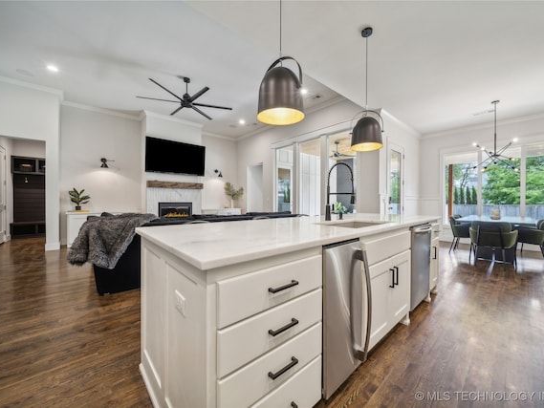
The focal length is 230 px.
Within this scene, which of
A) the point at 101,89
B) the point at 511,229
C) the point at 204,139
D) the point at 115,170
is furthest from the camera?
the point at 204,139

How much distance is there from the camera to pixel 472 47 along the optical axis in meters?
2.60

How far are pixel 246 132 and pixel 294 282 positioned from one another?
7330mm

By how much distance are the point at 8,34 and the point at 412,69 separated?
560 cm

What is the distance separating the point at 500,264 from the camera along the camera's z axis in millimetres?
3812

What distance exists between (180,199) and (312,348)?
6215 mm

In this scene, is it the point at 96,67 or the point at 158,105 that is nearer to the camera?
the point at 96,67

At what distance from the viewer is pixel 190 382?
34.8 inches

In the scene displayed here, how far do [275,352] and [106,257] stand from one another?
91.5 inches

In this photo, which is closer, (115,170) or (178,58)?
(178,58)

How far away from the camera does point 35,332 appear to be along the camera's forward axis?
78.3 inches

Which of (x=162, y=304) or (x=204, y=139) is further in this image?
(x=204, y=139)

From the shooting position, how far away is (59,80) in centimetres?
471

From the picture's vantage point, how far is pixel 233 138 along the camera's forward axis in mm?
8390

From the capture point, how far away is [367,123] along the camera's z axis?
2302 mm

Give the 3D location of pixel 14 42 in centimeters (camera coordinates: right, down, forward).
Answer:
(-371, -234, 358)

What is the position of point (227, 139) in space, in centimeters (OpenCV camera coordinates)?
(-155, -229, 828)

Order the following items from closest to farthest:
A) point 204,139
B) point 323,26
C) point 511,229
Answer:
1. point 323,26
2. point 511,229
3. point 204,139

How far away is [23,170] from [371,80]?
892 cm

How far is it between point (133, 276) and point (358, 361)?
8.62 feet

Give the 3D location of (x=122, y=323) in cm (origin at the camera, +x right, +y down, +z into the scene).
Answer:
(-130, 105, 212)

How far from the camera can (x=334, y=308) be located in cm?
120

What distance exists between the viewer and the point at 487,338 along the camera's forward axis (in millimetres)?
1766
